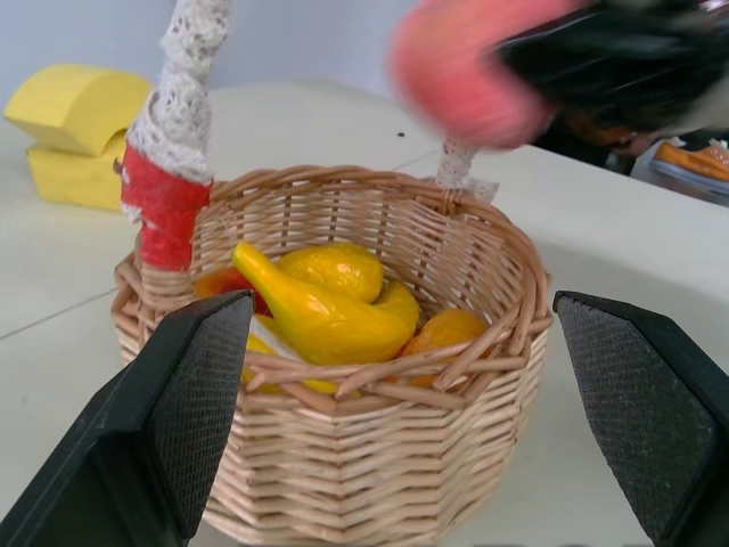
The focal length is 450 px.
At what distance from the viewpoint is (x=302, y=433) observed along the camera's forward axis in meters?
0.15

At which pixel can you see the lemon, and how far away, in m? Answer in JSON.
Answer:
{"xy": [333, 269], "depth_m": 0.257}

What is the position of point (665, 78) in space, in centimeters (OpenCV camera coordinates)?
(10.2, -6.7, 15.0)

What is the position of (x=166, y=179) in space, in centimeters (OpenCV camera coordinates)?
(-5.9, -2.9, 13.3)

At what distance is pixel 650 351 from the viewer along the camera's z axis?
0.230 feet

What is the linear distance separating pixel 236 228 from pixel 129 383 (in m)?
0.23

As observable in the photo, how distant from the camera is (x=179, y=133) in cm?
13.0

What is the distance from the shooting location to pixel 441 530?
18.3 centimetres

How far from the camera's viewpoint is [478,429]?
17.0cm

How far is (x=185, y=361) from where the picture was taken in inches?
2.67

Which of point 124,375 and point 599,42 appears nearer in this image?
point 124,375

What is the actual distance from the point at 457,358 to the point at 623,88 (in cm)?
10.9

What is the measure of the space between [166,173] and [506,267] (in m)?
0.17

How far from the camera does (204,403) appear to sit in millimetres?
74

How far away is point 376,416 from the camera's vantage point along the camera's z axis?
144mm

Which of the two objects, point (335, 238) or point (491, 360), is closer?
point (491, 360)

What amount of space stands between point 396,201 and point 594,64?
0.16 metres

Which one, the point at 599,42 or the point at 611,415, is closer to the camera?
the point at 611,415
